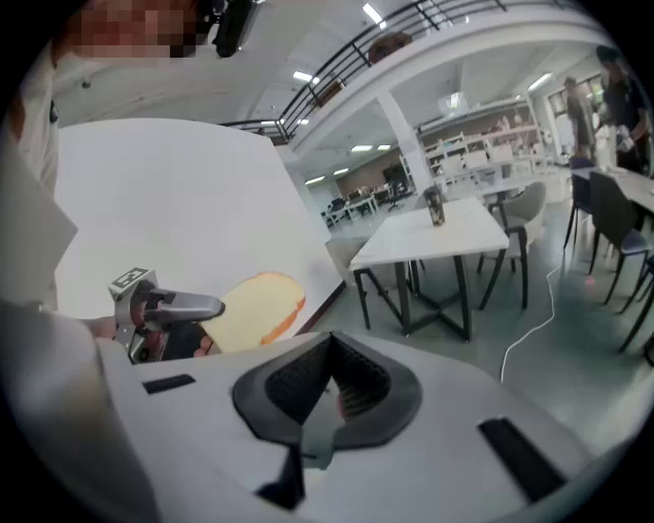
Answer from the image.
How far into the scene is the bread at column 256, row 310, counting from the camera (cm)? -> 19.2 centimeters
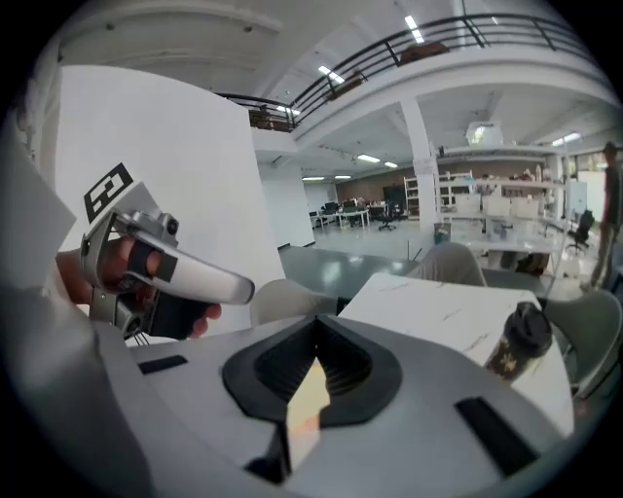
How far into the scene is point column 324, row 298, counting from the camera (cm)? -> 74.0 centimeters
